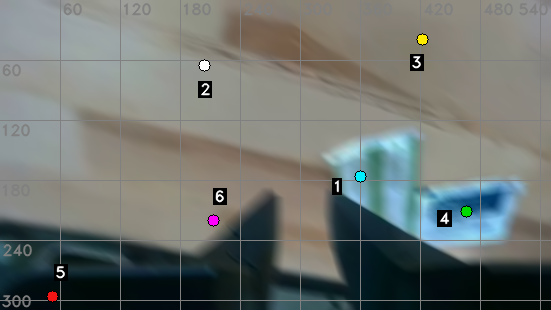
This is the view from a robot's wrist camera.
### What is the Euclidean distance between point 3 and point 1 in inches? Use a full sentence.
Point 1 lies at a distance from point 3 of about 3 inches.

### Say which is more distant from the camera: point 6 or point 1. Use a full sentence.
Between point 6 and point 1, the one lying at greater depth is point 6.

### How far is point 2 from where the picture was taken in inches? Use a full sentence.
In this image, the depth of point 2 is roughly 4 inches.

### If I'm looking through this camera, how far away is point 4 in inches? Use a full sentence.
As far as I can tell, point 4 is 6 inches from the camera.

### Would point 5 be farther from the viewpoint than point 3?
no

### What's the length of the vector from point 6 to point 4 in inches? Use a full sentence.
Point 6 and point 4 sit about 6 inches from each other.

